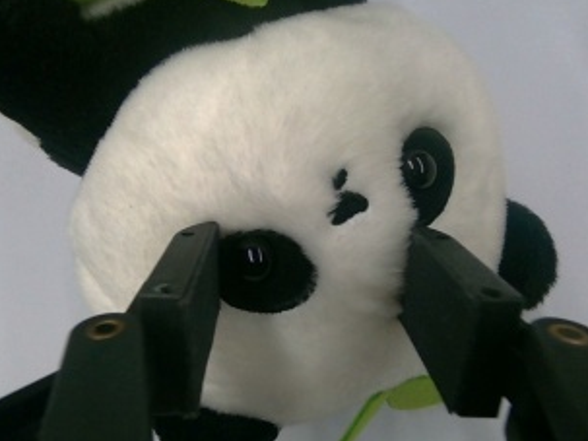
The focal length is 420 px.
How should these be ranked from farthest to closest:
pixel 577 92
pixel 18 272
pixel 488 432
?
pixel 577 92
pixel 18 272
pixel 488 432

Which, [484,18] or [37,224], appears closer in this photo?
[37,224]

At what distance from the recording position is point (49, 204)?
0.668ft

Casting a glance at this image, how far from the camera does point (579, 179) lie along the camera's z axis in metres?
0.202

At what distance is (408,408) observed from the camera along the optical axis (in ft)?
0.573

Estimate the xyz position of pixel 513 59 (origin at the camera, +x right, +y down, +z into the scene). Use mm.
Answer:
(112, -82, 222)

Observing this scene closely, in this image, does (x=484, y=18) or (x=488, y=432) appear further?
(x=484, y=18)

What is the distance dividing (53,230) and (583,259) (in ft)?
0.805

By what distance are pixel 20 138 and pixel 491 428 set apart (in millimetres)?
261

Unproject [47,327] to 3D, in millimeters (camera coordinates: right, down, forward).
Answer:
(-114, 49, 187)

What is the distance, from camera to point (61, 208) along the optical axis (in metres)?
0.203

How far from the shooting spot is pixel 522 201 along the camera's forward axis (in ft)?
0.657

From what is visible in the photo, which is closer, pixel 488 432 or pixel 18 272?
pixel 488 432

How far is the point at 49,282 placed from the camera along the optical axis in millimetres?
193

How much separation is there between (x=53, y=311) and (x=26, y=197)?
0.062 metres

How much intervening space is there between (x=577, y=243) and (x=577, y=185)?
0.028 meters

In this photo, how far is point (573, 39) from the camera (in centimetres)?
22.4

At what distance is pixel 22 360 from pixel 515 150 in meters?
0.249

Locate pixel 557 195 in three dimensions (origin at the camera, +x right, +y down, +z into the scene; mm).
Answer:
(121, -12, 201)

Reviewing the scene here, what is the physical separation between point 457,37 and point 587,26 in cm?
6.5

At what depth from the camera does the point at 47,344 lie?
0.184m

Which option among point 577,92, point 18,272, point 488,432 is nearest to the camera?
point 488,432

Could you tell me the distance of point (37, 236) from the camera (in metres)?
0.199
